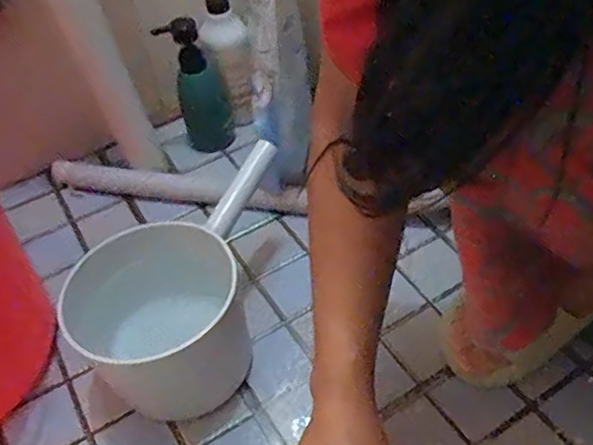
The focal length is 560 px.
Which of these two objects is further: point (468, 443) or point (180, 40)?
point (180, 40)

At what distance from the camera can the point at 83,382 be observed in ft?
1.95

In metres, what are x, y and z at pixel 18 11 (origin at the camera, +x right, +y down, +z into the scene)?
(-0.314, -0.237, 0.691)

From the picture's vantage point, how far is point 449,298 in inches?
24.38

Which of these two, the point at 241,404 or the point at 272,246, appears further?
the point at 272,246

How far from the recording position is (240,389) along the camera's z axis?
1.841ft

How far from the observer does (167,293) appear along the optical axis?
0.59m

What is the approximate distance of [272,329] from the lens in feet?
2.02

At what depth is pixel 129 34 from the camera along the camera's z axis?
85.7cm

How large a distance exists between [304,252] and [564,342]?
31.2cm

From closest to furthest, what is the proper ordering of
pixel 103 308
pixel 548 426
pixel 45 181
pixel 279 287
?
pixel 548 426 → pixel 103 308 → pixel 279 287 → pixel 45 181

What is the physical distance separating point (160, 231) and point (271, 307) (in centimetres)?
14.7

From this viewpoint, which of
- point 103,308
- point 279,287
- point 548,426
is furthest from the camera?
point 279,287

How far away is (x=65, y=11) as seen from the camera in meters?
0.75

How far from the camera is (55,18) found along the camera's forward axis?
2.432 feet

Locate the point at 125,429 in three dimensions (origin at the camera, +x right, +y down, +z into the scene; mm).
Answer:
(-175, 213, 577)

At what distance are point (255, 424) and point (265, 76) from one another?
1.182ft

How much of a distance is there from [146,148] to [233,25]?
22.0 centimetres

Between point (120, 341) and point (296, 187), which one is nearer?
point (120, 341)

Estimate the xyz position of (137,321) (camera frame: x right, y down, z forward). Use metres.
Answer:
(-0.160, 0.102, 0.577)

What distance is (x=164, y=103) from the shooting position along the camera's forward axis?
862 millimetres

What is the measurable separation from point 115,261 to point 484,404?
1.266 ft

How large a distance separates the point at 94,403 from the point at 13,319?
0.429 feet
